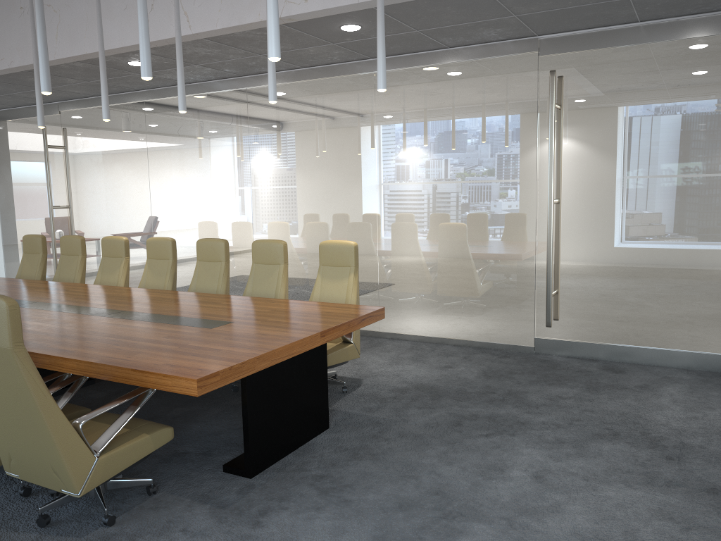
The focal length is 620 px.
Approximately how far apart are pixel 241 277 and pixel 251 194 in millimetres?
1237

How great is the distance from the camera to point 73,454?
337 cm

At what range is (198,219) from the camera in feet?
30.8

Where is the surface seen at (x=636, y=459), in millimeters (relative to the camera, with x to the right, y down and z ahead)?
(1916, 1314, 4339)

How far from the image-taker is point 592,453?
14.6 feet

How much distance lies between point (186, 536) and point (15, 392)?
1212 mm

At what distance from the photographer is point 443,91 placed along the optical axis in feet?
24.0

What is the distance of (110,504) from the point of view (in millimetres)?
3879

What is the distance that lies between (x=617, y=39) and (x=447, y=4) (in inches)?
81.3

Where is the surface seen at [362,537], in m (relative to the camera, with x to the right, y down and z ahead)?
(0.01, 1.47, 3.44)

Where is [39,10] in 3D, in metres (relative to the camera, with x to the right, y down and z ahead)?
(-2.24, -1.81, 4.35)

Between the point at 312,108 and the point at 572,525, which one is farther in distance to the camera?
the point at 312,108

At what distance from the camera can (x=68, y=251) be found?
26.8 feet

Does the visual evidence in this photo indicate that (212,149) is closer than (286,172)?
No

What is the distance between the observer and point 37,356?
4.07 metres

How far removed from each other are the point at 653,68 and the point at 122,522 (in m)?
6.16

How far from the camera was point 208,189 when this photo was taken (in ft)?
30.2

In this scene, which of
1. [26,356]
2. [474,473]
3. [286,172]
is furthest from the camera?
[286,172]

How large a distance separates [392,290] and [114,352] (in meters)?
4.41

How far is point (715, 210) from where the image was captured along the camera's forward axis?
6.17 metres

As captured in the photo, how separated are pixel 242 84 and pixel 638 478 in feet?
22.8

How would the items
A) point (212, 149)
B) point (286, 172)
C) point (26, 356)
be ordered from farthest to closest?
point (212, 149) → point (286, 172) → point (26, 356)

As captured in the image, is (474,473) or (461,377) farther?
(461,377)
